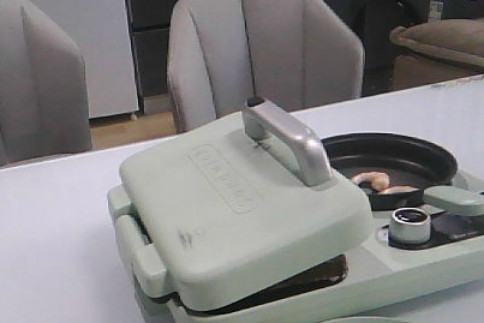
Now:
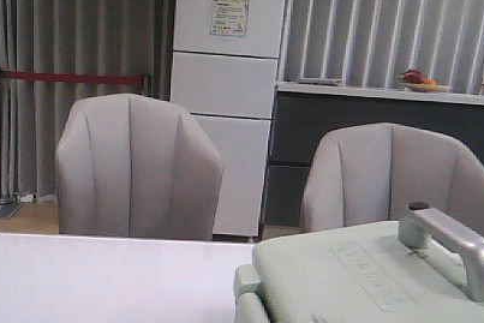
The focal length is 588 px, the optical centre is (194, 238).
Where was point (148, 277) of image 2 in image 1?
[30, 208]
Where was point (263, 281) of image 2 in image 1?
[133, 202]
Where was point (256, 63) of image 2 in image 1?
out of view
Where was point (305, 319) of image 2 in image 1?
[173, 237]
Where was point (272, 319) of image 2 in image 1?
[147, 240]
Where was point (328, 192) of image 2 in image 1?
[191, 66]
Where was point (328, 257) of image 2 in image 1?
[187, 165]
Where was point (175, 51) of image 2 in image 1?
out of view
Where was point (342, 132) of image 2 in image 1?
out of view
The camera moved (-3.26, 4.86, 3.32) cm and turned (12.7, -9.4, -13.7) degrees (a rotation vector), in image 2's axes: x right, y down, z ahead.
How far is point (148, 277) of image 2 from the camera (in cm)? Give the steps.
Same point in image 1: (30, 208)
Lens distortion: small
Corrected for the turn = (30, 208) rotated by (-12.7, 9.4, 13.7) degrees = (125, 311)
Shift in y = 311 - 277 = 34 px
Pixels from centre = 311 - 238 = 73 px
Depth = (focal length * move down - pixels from centre * move ahead) / shift = (588 * 4.86 - 73 * 3.32) / 34 = (2857.68 - 242.36) / 34 = 2615.32 / 34 = 76.9 cm
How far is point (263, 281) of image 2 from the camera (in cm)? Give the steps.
Same point in image 1: (133, 202)
Lens distortion: small
Corrected for the turn = (133, 202) rotated by (-12.7, 9.4, 13.7) degrees = (224, 330)
Shift in y = 330 - 281 = 49 px
Pixels from centre = 330 - 238 = 92 px
Depth = (focal length * move down - pixels from centre * move ahead) / shift = (588 * 4.86 - 92 * 3.32) / 49 = (2857.68 - 305.44) / 49 = 2552.24 / 49 = 52.1 cm
